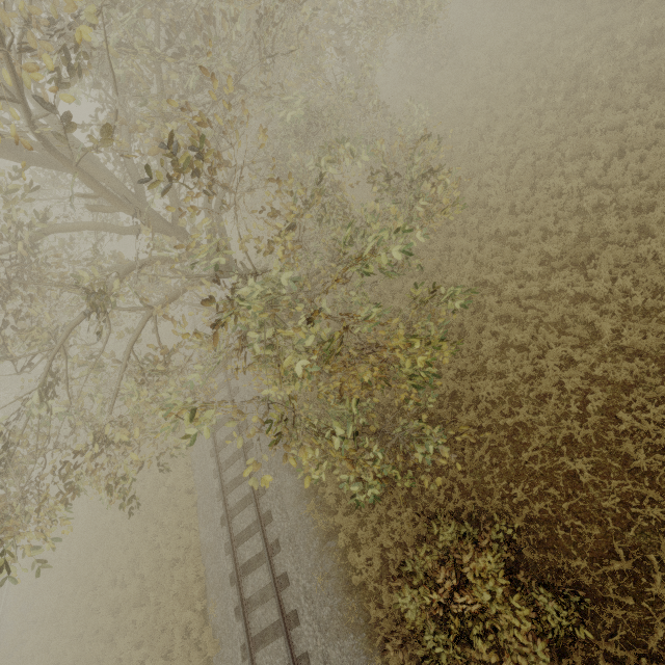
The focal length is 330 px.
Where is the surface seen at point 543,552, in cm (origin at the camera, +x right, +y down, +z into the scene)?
(529, 549, 831)

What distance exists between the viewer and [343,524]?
10891 mm

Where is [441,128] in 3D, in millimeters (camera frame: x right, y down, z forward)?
(5465, -10276, 16734)

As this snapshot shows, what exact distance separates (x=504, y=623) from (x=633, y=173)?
43.5 ft

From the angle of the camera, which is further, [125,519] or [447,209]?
[125,519]

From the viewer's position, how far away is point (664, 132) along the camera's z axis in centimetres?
1067

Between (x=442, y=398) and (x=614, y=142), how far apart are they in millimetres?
10637

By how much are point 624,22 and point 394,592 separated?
22.6 m

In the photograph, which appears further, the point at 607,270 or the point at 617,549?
the point at 607,270

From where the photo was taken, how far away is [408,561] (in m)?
7.53

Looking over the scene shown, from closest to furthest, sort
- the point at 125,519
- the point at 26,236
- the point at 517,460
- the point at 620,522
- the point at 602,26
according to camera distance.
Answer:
the point at 26,236 → the point at 620,522 → the point at 517,460 → the point at 602,26 → the point at 125,519

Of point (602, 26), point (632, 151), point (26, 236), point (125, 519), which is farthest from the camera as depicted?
point (125, 519)

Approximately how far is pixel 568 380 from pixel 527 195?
757 cm

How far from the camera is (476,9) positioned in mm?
19953

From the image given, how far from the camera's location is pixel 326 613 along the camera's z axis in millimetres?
9977

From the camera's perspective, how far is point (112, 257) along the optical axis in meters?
10.9

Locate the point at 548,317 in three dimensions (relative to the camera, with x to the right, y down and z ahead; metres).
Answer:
(6.74, -0.47, 10.40)

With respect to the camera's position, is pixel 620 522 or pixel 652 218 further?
pixel 652 218

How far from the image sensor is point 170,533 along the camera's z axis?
15.4m

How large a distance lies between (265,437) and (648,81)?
19901mm

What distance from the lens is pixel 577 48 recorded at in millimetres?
14500

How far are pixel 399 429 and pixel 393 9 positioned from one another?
14.1 meters

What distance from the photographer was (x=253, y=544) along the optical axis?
1223cm
